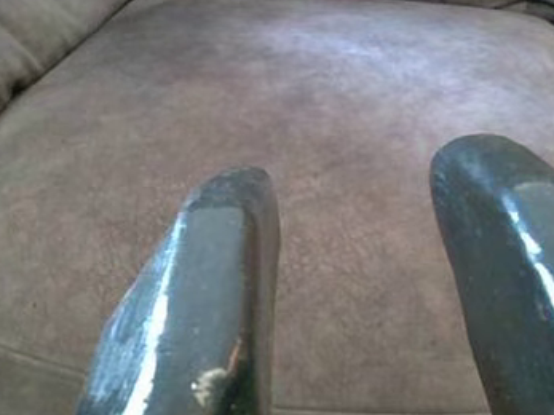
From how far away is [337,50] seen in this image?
1.652ft

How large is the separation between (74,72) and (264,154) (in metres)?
0.185

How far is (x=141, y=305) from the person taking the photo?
2.50 inches

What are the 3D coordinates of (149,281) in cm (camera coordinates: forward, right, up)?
(6.6, -1.3, -0.8)

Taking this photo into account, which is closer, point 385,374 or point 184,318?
point 184,318

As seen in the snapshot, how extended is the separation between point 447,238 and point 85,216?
29.3 cm

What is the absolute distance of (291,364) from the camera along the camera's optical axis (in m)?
0.327

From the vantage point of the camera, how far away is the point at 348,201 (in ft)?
1.190

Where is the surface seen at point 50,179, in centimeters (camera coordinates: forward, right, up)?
(37.6, -13.3, 1.6)

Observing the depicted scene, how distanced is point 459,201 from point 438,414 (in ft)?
0.876

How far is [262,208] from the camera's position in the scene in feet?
0.267

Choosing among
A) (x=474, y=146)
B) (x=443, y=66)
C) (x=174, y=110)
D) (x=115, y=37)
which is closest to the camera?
(x=474, y=146)

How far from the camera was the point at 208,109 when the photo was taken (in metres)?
0.423

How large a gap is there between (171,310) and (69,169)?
34.1 centimetres

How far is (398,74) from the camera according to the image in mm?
469

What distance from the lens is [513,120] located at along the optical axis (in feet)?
1.411

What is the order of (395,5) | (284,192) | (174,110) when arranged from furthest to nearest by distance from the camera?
(395,5) → (174,110) → (284,192)

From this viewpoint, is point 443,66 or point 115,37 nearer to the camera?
point 443,66

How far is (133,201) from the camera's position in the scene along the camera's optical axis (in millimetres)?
363

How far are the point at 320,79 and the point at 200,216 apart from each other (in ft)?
1.307

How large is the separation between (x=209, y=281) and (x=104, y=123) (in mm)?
370

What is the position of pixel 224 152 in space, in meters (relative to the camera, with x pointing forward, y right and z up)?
(0.389, -0.032, 0.033)
